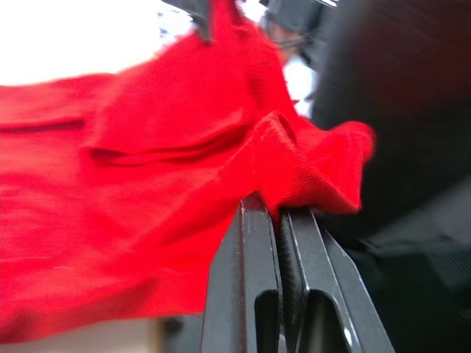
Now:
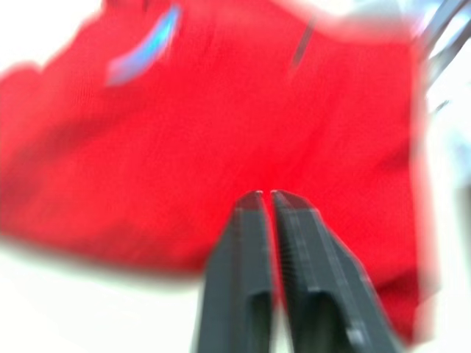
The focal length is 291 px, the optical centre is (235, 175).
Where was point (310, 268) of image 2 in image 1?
on the gripper
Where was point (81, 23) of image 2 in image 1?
out of view
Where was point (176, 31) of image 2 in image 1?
out of view
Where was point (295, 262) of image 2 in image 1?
on the gripper
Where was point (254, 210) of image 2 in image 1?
on the gripper
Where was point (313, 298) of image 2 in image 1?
on the gripper
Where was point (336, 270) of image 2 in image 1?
on the gripper
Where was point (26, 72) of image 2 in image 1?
out of view
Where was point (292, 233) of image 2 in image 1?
on the gripper
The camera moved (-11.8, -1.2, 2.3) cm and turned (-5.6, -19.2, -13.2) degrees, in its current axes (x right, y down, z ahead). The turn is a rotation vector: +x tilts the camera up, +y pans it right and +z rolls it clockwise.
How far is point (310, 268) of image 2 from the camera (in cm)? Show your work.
Match in image 1: it moves with the camera, so can't triangulate
Depth ≈ 6.1 cm
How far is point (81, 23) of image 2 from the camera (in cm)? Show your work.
Match in image 1: out of view, so can't triangulate
Depth ≈ 19.9 cm
